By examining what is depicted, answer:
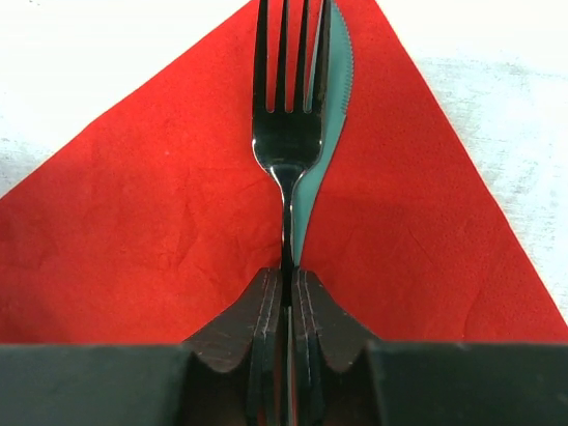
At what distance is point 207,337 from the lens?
8.2 centimetres

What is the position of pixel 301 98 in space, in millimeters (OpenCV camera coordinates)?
(6, -37, 133)

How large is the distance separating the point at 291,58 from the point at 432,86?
0.158 feet

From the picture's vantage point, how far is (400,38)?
0.134 meters

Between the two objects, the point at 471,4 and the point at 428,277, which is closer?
the point at 471,4

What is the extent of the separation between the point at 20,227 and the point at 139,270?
1.94 inches

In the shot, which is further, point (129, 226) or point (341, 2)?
point (129, 226)

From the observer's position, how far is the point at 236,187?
0.148 metres

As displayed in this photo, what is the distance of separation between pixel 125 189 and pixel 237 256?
0.048 m

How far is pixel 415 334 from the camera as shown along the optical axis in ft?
0.516

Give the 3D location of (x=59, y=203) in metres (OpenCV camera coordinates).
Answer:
(-0.085, -0.004, 0.155)

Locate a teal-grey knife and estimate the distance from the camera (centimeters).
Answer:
(339, 78), 13.4 centimeters

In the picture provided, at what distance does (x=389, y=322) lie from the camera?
15.7cm

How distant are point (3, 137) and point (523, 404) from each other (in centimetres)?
17.9

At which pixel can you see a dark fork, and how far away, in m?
(288,130), 0.134 m

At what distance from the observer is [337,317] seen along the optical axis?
94 mm

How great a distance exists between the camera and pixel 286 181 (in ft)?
0.454

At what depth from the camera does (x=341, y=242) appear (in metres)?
0.151
